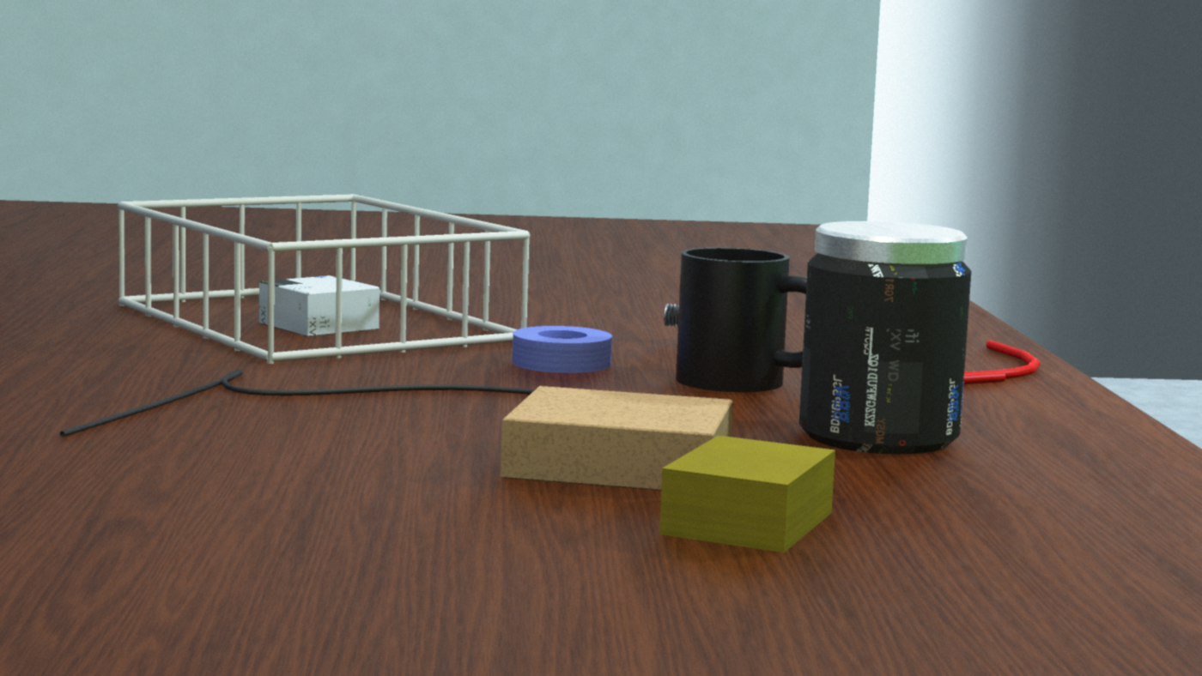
**Question:** From where the camera stands, is the jar at (885, 337) or the box at (317, 305) closer?
**Answer:** The jar

**Question:** Now find how far the box at (317, 305) is from the jar at (885, 337).
**Answer:** About 0.455m

**Question:** Could you check which is nearer to the camera, pixel (983, 311) or the mug at (734, 319)?
**Answer:** The mug at (734, 319)

**Question:** Pixel (846, 410) and pixel (318, 350): how much farther off is the second one?
**Answer:** About 0.207m

**Question:** What's the distance from my viewpoint to pixel (494, 594)?
**Answer:** About 0.751m

**Question:** Tell me the distance from the viewpoint to pixel (968, 393).
**Answer:** About 1.185m

